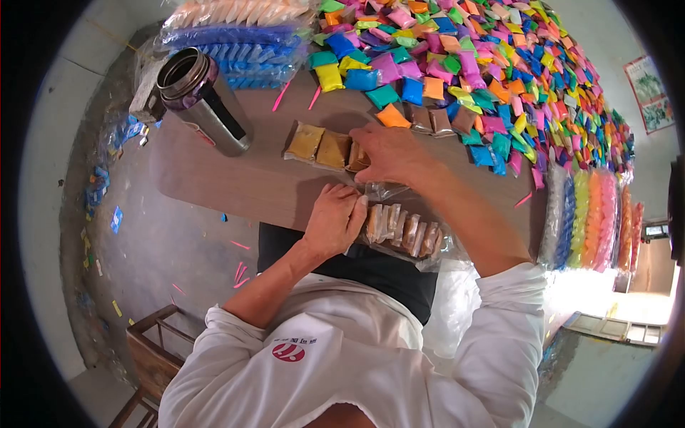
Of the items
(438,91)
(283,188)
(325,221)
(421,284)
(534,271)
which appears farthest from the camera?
(421,284)

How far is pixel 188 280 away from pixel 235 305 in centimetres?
88.0

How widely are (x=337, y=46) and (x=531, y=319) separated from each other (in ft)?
1.848

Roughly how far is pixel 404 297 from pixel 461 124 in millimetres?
394

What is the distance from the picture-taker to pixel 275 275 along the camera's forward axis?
311mm

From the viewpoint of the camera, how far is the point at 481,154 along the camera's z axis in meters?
0.423

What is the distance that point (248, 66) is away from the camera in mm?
304

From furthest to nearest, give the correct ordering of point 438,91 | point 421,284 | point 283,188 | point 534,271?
point 421,284, point 438,91, point 283,188, point 534,271

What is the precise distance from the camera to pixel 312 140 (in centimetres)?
36.4

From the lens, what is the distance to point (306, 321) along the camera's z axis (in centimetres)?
31.4

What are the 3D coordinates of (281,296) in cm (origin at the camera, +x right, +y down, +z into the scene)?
(-11.5, 13.9, 32.0)

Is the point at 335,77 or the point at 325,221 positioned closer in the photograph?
the point at 325,221

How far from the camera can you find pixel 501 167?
43.1 cm

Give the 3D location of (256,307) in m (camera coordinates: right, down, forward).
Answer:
(-0.156, 0.156, 0.304)

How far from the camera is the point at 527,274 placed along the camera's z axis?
0.638 feet

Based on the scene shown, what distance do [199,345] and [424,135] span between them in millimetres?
539

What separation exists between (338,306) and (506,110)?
1.954ft

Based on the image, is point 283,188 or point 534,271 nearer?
point 534,271

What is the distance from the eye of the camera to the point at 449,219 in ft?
0.854

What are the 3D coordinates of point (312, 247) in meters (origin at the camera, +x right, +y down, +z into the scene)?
(-0.061, 0.054, 0.317)

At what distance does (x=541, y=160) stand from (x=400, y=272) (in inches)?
20.44

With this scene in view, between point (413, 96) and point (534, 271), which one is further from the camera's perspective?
point (413, 96)

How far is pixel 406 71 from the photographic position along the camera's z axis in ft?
1.307
